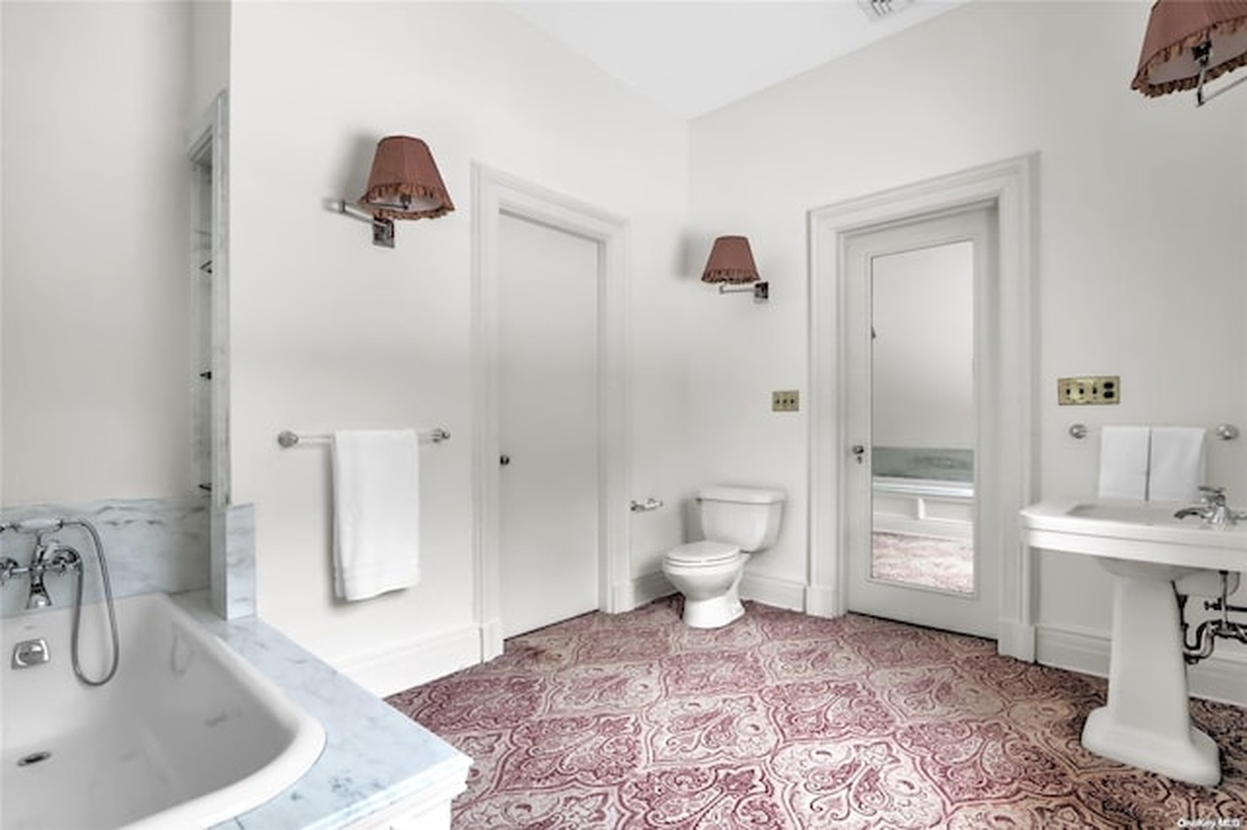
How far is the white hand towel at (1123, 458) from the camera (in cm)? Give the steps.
Edge pixels: (1123, 426), (1123, 500)
True size ≈ 26.9 cm
Apparent size = 500 - 426 = 74 px
Focal length ≈ 620 px
Depth = focal length · true size / apparent size = 620 · 26.9 / 74 = 225.4 cm
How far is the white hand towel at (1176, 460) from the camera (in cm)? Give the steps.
Edge pixels: (1176, 426), (1176, 502)
True size ≈ 26.5 cm
Apparent size = 502 - 426 = 76 px
Depth = focal length · true size / apparent size = 620 · 26.5 / 76 = 216.2 cm
